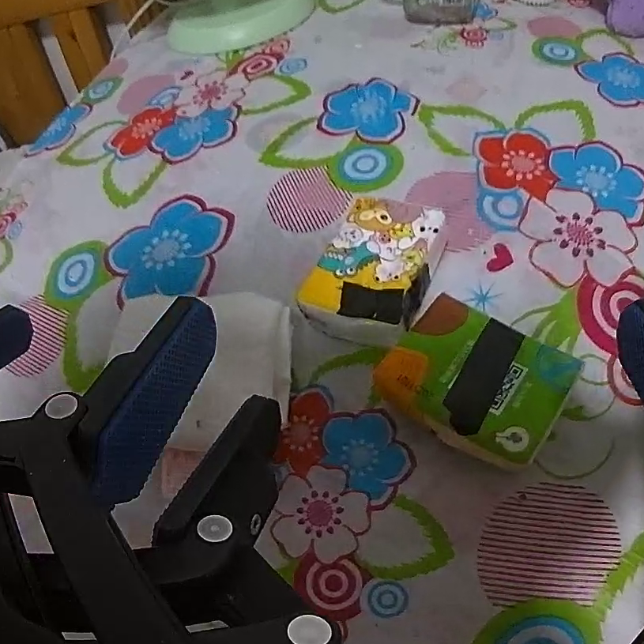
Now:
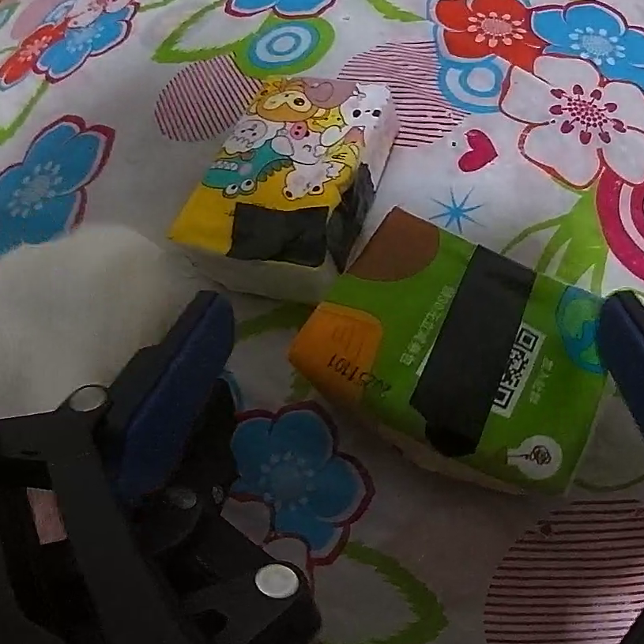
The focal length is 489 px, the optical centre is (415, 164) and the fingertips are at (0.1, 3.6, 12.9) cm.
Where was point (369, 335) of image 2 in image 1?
[421, 364]
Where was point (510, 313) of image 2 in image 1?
[507, 356]
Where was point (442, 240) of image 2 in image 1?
[470, 314]
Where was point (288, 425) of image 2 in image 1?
[363, 422]
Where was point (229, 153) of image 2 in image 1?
[336, 248]
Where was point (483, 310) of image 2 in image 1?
[491, 354]
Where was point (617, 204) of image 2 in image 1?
[591, 299]
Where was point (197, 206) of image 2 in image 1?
[315, 281]
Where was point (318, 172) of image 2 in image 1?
[397, 266]
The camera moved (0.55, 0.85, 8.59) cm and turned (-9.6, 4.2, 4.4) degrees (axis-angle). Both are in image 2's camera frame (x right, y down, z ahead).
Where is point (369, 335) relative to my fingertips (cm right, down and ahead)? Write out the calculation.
In image 1: (421, 364)
Lens distortion: too large to triangulate
Depth by eye ≈ 10.7 cm
Right of the camera ≈ -1.1 cm
Down from the camera ≈ 3.9 cm
From the fingertips = (right, down, depth) − fingertips = (-1.1, 3.9, 10.7) − (0.1, 3.6, 12.9) = (-1.2, 0.3, -2.2) cm
Between the fingers? yes
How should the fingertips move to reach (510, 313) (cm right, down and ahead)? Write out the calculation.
In image 1: (507, 356)
Lens distortion: too large to triangulate
Depth by eye ≈ 11.0 cm
Right of the camera ≈ 2.3 cm
Down from the camera ≈ 3.5 cm
From the fingertips = (right, down, depth) − fingertips = (2.3, 3.5, 11.0) − (0.1, 3.6, 12.9) = (2.2, -0.1, -1.9) cm
Between the fingers? maybe
